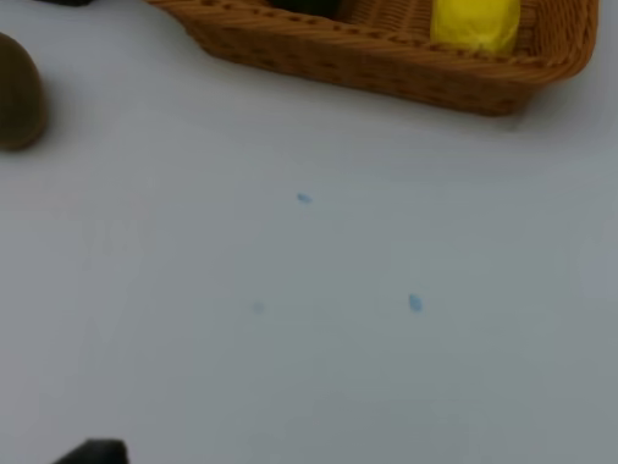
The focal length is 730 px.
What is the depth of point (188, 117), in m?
0.496
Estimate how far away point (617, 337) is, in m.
0.424
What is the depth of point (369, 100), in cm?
51.7
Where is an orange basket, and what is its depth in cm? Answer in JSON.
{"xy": [367, 59], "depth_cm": 47.4}
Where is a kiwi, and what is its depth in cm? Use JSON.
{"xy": [18, 89], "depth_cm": 45.3}
